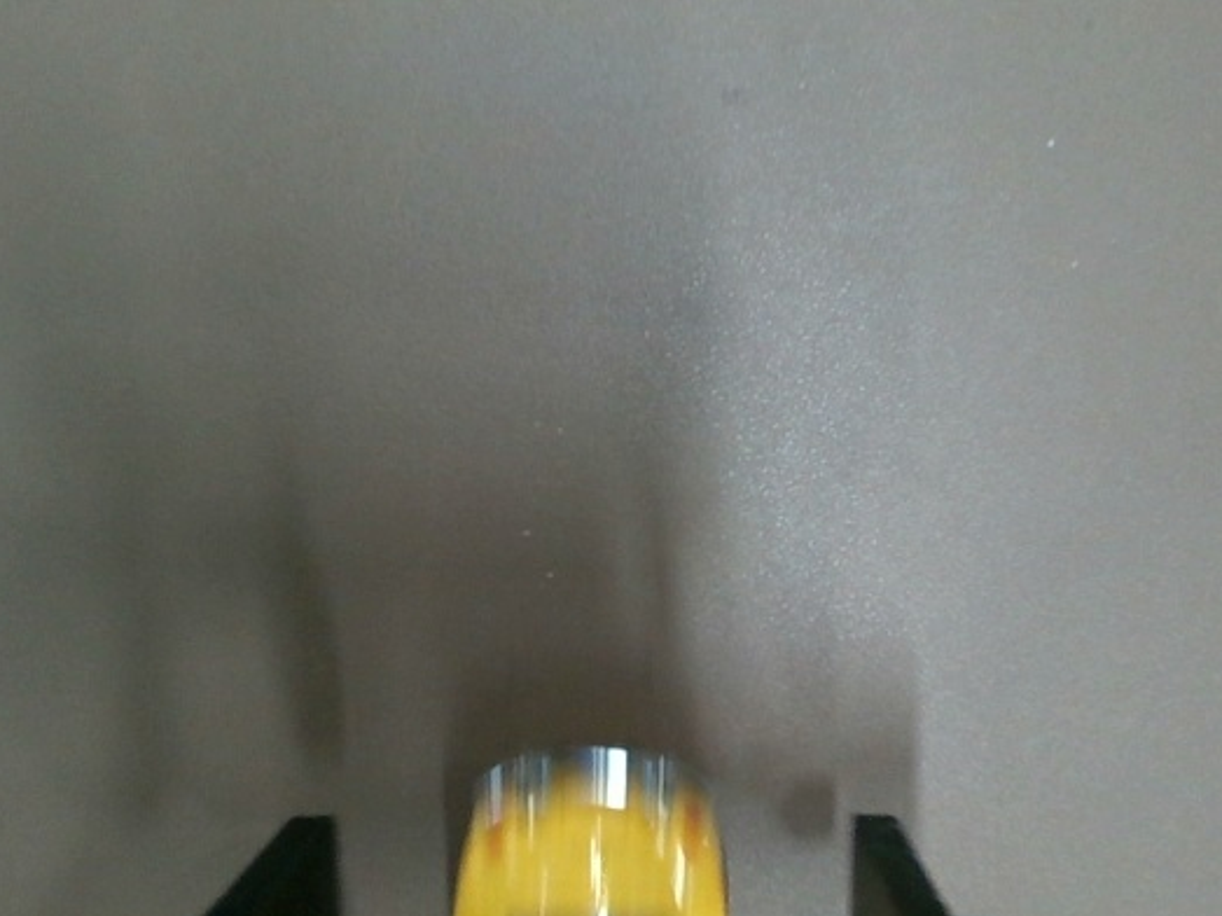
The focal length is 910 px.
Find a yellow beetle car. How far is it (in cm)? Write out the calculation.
Position in the image: (589, 910)
Opposite edges: (456, 896), (725, 896)
Apparent size = 725 − 456 = 269 px
Real size ≈ 3.9 cm
Depth = focal length × real size ÷ apparent size = 910 × 3.9 ÷ 269 = 13.2 cm
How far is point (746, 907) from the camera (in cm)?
16.2
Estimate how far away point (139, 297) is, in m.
0.149
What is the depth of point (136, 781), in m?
0.155
